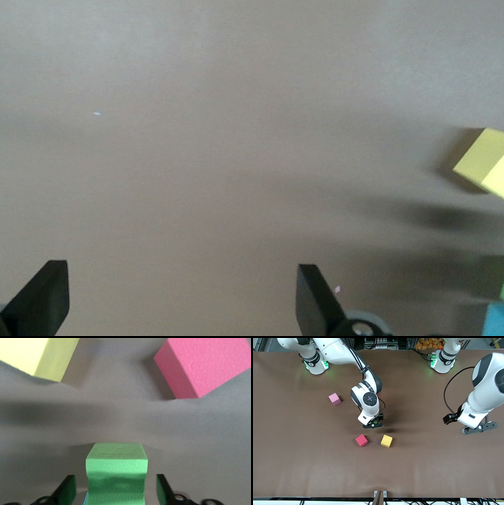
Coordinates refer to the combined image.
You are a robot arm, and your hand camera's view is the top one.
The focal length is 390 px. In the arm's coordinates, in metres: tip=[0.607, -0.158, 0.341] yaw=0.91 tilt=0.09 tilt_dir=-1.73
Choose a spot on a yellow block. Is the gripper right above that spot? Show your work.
Yellow block: pixel (496, 168)
Spot straight below the gripper: (221, 148)
Offset right in the picture ~ 0.305 m
Offset up in the picture ~ -0.014 m
Picture right, in the arm's axes = (cos(yaw), sin(yaw)) = (cos(0.91), sin(0.91)) = (0.614, 0.790)
Picture up, in the arm's axes = (-sin(yaw), cos(yaw)) = (-0.790, 0.614)
Move = offset right * picture right + offset up * picture up = 0.305 * (0.614, 0.790) + (-0.014) * (-0.790, 0.614) = (0.198, 0.232) m
New position = tip + move = (0.607, -0.158) + (0.198, 0.232) = (0.805, 0.074) m
Length of the move = sqrt(0.198**2 + 0.232**2) = 0.305 m
Lined up (within 0.02 m)? 0.305 >= 0.02, so no
